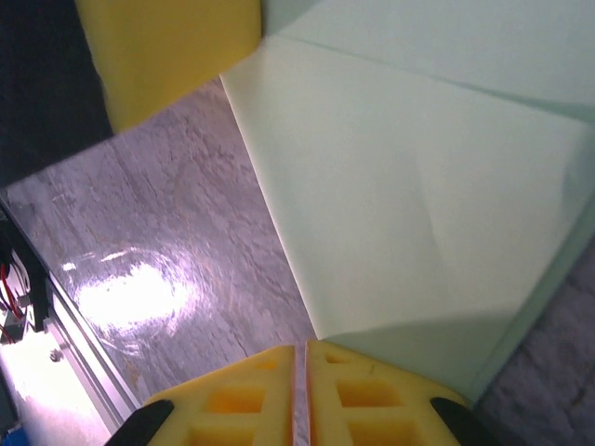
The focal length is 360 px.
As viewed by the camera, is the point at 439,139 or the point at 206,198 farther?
the point at 206,198

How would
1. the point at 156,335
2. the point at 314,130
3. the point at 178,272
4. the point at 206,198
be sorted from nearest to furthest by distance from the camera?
the point at 314,130, the point at 206,198, the point at 178,272, the point at 156,335

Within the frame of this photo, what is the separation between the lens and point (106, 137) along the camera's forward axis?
0.064 meters

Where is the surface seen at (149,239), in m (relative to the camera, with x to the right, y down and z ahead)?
(-0.059, 0.006, 0.143)

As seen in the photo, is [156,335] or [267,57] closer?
[267,57]

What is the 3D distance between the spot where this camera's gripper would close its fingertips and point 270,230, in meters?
0.035

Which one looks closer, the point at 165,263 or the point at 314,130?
the point at 314,130

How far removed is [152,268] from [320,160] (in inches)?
3.86

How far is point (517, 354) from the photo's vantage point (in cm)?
6.1

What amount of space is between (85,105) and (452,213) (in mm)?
65

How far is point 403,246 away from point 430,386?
27 mm

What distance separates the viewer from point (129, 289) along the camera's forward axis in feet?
0.549

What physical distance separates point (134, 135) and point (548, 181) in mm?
129

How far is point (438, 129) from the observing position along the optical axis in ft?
0.202

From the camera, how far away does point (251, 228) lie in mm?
100

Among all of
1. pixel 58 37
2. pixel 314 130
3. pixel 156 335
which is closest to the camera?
pixel 58 37

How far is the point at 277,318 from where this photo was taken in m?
0.101

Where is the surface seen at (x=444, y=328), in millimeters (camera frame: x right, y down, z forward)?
(28, 20, 68)

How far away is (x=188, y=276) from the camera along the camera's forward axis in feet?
0.422

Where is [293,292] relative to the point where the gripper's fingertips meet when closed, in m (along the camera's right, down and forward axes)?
(-0.002, -0.018, 0.001)

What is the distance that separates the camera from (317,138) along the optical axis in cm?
7.8

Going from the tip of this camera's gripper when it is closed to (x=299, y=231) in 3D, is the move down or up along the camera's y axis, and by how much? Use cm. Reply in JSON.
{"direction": "up", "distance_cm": 3.3}

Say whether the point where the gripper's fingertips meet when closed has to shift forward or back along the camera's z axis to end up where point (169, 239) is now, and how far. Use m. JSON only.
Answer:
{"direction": "forward", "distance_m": 0.039}

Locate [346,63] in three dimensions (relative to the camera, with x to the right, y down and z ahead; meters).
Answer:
(0.009, -0.031, 0.070)

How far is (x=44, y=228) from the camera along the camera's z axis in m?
0.245

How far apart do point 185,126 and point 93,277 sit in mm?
133
